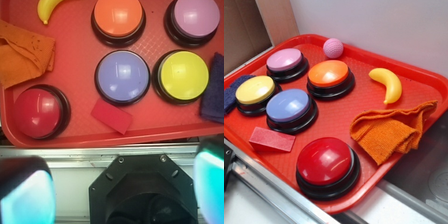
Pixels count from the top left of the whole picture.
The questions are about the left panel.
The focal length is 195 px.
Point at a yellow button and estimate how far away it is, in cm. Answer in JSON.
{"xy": [184, 75], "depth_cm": 27.4}
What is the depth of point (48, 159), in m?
0.29
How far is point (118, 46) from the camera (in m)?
0.30
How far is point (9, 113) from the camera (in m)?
0.29
